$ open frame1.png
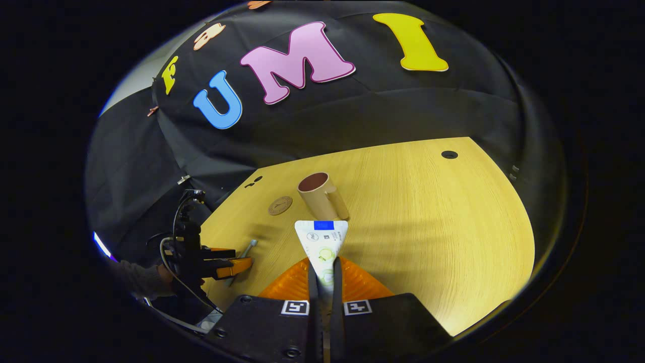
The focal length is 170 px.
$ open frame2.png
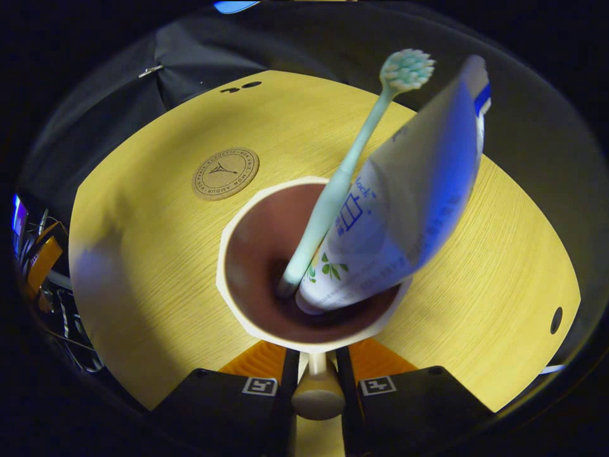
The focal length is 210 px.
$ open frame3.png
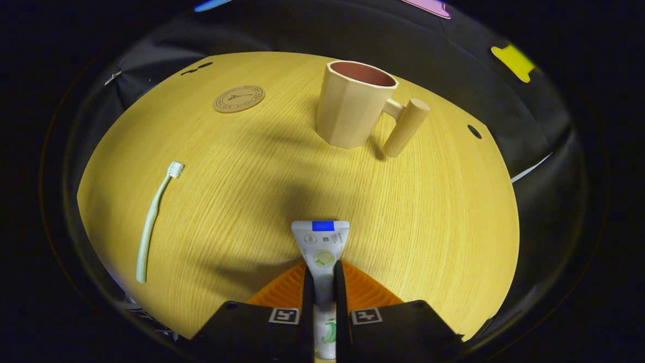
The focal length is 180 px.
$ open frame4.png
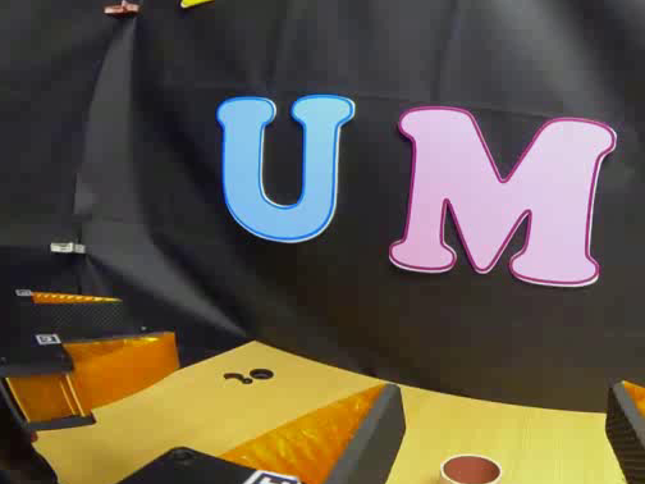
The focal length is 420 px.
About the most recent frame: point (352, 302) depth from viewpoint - 79.3 cm
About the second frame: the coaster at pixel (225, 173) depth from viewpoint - 22.5 cm
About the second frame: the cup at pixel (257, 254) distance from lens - 10.7 cm
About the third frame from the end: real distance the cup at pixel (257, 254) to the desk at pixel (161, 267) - 14.5 cm
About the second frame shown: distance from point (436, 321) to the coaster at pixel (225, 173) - 27.8 cm
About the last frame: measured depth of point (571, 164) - 52.5 cm
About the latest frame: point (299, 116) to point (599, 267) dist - 59.7 cm
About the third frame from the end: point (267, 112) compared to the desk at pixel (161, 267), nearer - the desk at pixel (161, 267)
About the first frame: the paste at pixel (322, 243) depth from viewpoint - 13.0 cm
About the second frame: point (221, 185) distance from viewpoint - 21.6 cm
